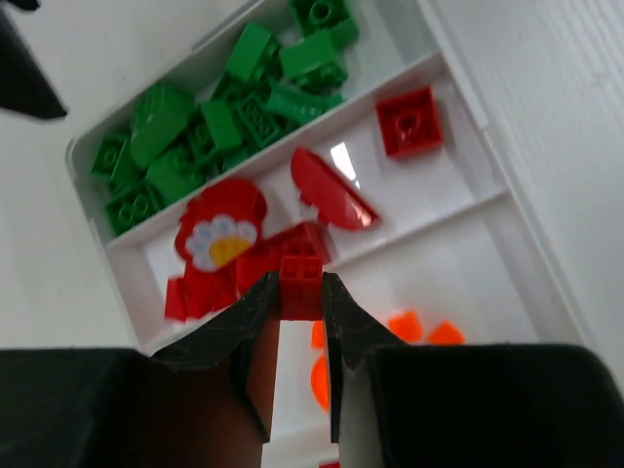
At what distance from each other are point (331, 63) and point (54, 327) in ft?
1.180

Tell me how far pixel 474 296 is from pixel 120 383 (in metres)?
0.218

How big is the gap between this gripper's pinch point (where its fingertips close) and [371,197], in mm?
110

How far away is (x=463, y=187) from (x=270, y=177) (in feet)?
0.410

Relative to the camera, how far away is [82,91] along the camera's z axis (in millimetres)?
340

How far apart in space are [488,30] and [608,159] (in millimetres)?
97

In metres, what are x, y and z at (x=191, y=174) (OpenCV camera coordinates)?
(-0.084, -0.044, 0.258)

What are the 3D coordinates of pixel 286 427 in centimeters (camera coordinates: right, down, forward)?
(-2.1, 13.6, 27.4)

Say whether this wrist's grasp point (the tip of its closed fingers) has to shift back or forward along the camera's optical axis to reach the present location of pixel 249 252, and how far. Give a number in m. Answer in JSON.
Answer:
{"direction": "forward", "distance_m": 0.096}

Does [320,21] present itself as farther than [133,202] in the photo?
No

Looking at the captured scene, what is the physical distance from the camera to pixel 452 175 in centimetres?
22.5

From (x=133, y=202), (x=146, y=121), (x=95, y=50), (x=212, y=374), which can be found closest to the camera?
(x=212, y=374)

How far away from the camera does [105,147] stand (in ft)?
0.916

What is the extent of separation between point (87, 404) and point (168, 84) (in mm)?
258

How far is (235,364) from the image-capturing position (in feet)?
0.258

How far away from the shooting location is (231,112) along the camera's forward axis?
248mm

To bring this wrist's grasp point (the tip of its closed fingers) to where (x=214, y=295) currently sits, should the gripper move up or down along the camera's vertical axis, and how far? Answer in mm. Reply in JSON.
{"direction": "down", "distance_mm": 23}

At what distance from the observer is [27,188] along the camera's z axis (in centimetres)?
37.5

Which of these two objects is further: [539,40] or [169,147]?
[169,147]

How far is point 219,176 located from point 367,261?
11.4 cm

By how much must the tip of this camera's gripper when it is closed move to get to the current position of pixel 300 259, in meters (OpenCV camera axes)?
(0.000, -0.008, 0.003)

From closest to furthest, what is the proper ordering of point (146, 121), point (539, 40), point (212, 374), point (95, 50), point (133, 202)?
1. point (212, 374)
2. point (539, 40)
3. point (146, 121)
4. point (133, 202)
5. point (95, 50)

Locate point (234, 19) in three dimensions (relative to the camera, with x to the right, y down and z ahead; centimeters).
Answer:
(-4.9, -13.5, 23.1)

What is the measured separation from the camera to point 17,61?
6.25 inches

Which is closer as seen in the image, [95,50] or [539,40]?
[539,40]

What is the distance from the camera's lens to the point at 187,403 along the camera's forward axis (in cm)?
5.2

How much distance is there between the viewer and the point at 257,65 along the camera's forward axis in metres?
0.232
